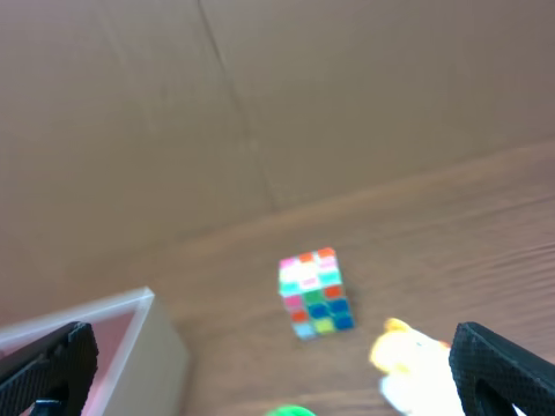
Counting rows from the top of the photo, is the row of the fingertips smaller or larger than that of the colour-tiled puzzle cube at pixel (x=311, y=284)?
Larger.

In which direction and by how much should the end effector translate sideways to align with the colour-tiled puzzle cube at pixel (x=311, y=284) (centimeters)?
Right by 3.8 centimeters.

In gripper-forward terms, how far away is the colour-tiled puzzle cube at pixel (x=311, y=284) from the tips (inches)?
8.2 inches.

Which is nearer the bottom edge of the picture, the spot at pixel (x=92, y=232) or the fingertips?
The fingertips.

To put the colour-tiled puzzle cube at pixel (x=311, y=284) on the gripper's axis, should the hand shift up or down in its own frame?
Down.

